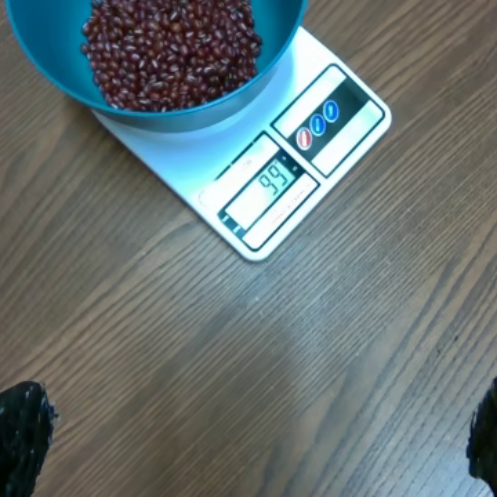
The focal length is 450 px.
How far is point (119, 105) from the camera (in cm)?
28.9
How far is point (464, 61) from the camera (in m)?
0.352
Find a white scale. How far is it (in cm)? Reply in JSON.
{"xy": [254, 167], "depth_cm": 31.3}
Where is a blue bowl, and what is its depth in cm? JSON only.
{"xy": [49, 21], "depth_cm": 26.8}
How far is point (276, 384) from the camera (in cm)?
31.0
